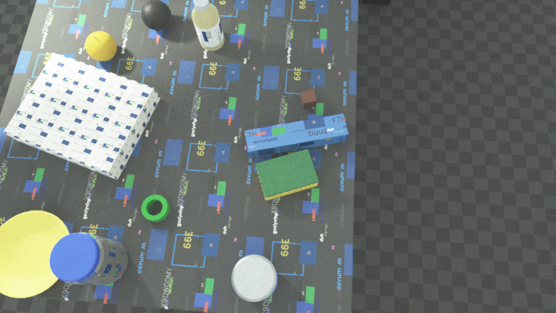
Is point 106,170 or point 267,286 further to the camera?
point 106,170

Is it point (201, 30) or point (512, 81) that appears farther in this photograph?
point (512, 81)

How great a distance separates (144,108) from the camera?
833 millimetres

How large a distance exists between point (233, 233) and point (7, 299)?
3.558ft

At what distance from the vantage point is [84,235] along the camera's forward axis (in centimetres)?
66.4

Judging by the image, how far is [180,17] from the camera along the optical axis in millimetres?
954

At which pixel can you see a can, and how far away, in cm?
(254,278), 66.0 cm

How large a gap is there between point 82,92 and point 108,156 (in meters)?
0.158

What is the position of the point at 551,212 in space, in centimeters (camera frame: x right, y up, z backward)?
(97.9, -19.9, -145.5)

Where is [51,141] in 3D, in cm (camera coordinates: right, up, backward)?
(-44.9, 2.9, -80.7)

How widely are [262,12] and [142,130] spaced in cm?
38.9

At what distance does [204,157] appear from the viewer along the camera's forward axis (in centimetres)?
84.3

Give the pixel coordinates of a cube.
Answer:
(308,99)

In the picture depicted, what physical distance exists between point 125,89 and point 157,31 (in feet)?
0.608

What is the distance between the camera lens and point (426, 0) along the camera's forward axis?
1.749 m

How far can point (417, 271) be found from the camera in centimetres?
139.8

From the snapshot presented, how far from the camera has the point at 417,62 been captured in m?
1.655

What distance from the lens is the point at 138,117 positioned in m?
0.823

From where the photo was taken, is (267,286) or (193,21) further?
(193,21)

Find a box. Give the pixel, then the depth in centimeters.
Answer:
(296, 135), 81.1 centimeters

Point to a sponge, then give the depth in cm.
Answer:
(286, 174), 79.4 cm
